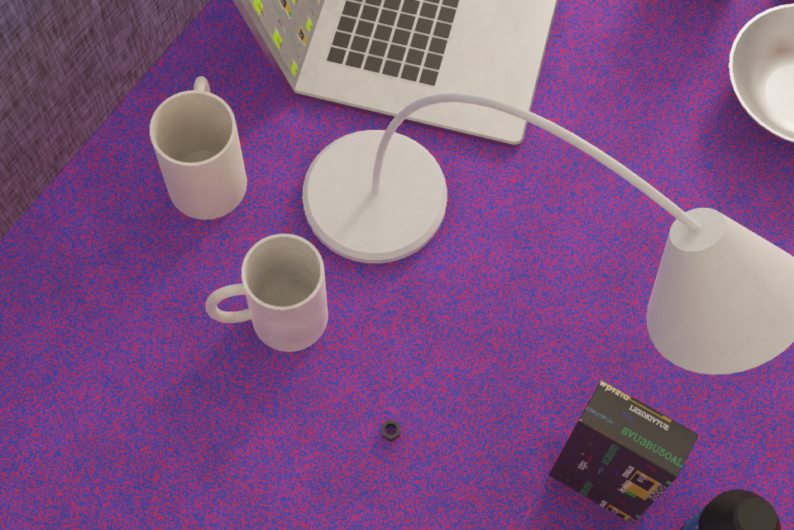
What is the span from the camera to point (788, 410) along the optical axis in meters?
1.150

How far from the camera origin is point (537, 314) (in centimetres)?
118.1

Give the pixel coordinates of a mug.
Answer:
(279,284)

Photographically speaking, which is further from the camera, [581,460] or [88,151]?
[88,151]

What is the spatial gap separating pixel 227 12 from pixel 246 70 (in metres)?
0.072

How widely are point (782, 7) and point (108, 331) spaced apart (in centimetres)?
72.8

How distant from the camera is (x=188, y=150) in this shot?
122.5 cm

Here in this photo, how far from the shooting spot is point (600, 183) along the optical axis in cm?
123.5

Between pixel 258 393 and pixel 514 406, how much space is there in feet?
0.756

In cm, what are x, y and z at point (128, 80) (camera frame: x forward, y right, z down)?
(151.1, -31.9, -21.9)

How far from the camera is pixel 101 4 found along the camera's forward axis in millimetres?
1363

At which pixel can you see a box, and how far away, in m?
[623,453], 0.967 m

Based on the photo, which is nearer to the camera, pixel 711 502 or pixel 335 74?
pixel 711 502

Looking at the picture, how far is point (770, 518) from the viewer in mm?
966

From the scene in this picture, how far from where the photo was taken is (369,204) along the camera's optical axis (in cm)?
120.1

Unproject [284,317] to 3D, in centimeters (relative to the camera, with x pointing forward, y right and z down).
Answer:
(108.0, -9.5, 4.5)

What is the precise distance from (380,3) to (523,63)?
0.523 ft

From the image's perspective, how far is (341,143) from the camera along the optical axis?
1.226 metres
